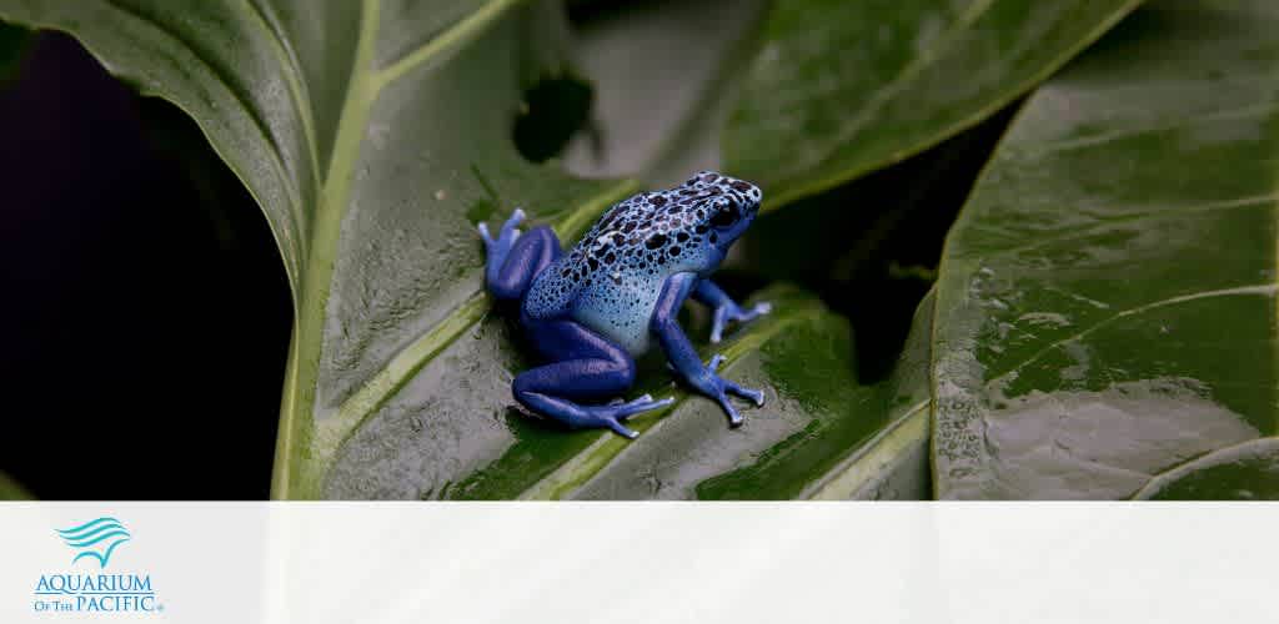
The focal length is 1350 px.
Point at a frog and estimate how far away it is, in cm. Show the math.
Location: (625, 301)
Opposite edges: (512, 382), (762, 196)
Apparent size = √((762 − 512)² + (382 − 196)²) = 312 px
True size ≈ 4.7 cm
Depth = focal length × true size ÷ apparent size = 1350 × 4.7 ÷ 312 = 20.3 cm
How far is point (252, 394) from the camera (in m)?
0.249
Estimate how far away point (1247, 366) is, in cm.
17.8
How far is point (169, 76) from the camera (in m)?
0.188
